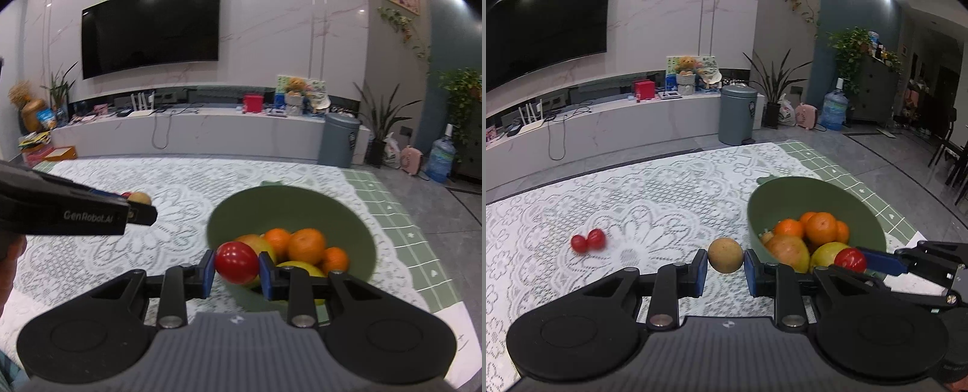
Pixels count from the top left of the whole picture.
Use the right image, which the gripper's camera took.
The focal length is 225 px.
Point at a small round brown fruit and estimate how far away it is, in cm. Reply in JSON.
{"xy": [725, 255], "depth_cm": 14.4}
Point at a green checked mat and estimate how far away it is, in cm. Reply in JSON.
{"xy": [842, 175], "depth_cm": 53.6}
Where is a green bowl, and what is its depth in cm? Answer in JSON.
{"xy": [790, 190], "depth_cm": 35.2}
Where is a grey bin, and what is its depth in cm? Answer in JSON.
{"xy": [738, 114], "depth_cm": 144.5}
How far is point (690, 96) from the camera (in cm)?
150.2
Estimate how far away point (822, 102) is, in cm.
235.6
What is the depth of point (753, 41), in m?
1.603
